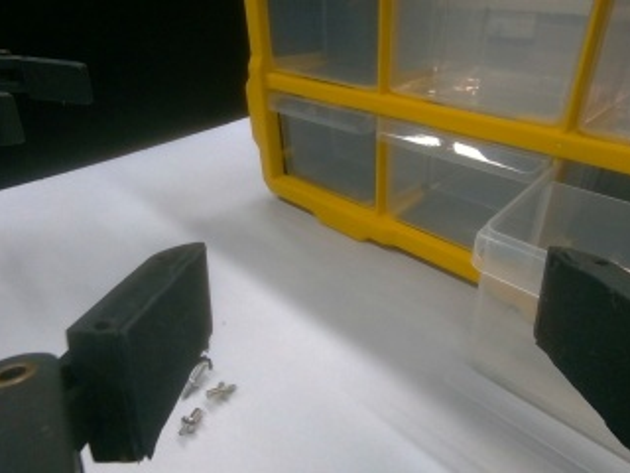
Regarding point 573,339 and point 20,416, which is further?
point 573,339

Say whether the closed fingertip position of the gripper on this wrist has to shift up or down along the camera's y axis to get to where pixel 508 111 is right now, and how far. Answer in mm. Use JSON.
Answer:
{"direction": "up", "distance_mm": 76}

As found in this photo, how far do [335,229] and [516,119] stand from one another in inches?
6.85

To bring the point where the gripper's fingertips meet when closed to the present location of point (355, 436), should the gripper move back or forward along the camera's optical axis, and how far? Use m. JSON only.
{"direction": "forward", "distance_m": 0.096}

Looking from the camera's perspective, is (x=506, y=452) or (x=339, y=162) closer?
(x=506, y=452)

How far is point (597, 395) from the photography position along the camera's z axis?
0.078 m

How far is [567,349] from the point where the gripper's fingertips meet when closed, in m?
0.049

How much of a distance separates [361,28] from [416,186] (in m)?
0.113

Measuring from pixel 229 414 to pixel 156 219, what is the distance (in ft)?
0.757

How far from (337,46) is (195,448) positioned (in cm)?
26.5

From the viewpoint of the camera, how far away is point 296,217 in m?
0.389

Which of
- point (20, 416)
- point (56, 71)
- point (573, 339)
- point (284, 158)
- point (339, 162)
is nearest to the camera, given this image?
point (20, 416)

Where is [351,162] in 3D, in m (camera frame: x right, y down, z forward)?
(0.030, -0.059, 0.344)

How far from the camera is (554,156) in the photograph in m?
0.216

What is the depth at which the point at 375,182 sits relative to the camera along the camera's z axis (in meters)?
0.333

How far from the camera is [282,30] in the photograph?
33.3 cm

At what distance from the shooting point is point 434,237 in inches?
12.13

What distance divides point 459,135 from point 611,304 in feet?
0.639

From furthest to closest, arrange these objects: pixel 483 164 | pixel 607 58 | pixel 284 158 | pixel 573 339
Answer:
1. pixel 284 158
2. pixel 483 164
3. pixel 607 58
4. pixel 573 339

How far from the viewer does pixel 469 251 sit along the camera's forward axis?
291 millimetres

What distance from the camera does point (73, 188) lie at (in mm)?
466

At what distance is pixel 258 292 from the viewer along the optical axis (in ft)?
1.000

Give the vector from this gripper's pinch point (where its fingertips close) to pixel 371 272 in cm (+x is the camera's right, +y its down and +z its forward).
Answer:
(2.8, 2.0, 20.4)

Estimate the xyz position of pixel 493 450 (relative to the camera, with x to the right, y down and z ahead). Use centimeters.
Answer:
(8.4, 10.1, 19.7)

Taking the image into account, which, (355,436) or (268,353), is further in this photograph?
(268,353)

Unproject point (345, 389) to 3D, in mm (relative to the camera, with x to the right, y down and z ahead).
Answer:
(17, 83, 232)

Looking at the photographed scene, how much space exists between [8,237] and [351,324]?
320 mm
